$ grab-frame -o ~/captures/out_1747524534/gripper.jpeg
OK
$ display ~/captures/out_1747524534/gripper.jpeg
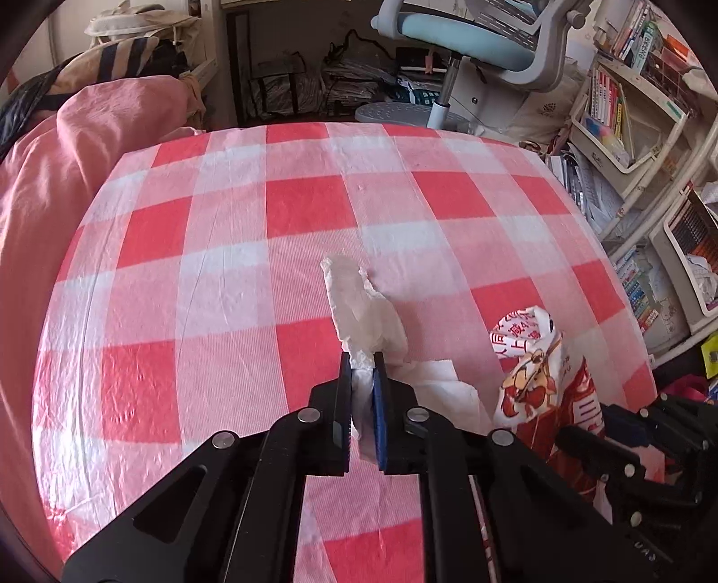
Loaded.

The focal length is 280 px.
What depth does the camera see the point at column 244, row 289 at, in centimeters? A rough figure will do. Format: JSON {"estimate_cm": 14}
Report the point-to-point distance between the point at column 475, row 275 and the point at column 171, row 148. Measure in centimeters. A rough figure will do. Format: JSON {"estimate_cm": 28}
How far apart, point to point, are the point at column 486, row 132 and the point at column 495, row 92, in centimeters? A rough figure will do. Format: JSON {"estimate_cm": 17}
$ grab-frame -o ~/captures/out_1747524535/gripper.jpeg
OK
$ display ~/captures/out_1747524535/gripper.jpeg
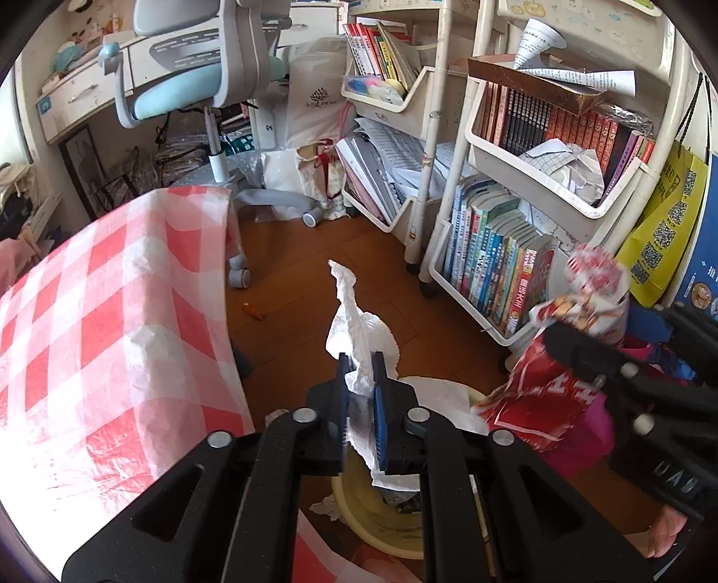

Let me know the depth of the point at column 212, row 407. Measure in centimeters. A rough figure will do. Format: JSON {"estimate_cm": 16}
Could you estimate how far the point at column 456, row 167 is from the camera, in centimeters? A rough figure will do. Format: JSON {"estimate_cm": 45}
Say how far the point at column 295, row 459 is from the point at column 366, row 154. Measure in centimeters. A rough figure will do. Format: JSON {"estimate_cm": 72}
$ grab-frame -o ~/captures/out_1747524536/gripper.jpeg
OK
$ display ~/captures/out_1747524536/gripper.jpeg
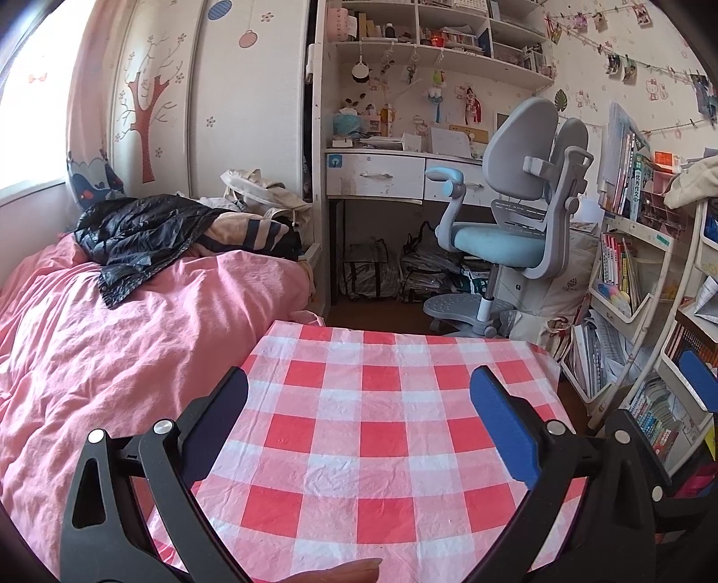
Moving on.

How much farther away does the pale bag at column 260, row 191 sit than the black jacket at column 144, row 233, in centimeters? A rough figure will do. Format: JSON {"estimate_cm": 29}
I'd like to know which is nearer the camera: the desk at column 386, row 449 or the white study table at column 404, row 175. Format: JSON {"estimate": "desk"}
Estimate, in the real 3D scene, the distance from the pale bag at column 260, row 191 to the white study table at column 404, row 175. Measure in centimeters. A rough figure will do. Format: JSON {"estimate_cm": 57}
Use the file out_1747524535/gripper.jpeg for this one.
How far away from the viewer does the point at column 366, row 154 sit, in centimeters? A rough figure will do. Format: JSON {"estimate_cm": 65}
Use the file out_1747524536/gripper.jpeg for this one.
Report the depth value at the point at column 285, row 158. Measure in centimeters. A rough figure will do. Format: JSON {"estimate_cm": 103}
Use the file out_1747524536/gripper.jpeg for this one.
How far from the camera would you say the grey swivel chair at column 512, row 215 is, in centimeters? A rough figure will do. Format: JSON {"estimate_cm": 67}
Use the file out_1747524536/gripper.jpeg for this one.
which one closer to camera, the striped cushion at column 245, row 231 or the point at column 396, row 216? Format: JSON {"estimate": "striped cushion at column 245, row 231"}
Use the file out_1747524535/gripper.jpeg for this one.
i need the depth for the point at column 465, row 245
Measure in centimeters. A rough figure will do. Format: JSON {"estimate_cm": 54}
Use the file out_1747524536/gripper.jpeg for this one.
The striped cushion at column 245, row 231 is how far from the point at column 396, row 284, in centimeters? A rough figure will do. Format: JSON {"estimate_cm": 96}
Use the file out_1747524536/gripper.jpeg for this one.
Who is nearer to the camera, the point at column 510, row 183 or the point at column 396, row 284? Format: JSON {"estimate": "point at column 510, row 183"}
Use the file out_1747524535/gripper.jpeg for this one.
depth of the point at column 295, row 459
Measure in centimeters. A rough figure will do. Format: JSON {"estimate_cm": 6}
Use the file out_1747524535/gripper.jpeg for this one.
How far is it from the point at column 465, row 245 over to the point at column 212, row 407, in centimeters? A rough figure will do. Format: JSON {"estimate_cm": 53}
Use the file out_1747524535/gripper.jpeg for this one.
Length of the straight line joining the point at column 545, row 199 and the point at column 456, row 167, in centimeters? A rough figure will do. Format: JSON {"estimate_cm": 18}
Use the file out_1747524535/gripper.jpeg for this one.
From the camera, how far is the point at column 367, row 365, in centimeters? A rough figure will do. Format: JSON {"estimate_cm": 10}
